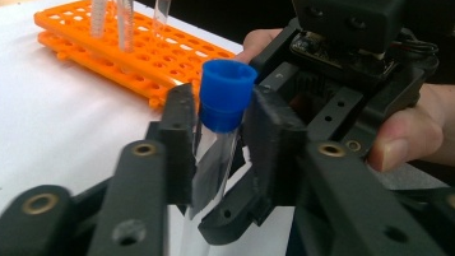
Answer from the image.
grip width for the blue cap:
1.5cm
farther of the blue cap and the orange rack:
the orange rack
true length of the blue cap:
2.3cm
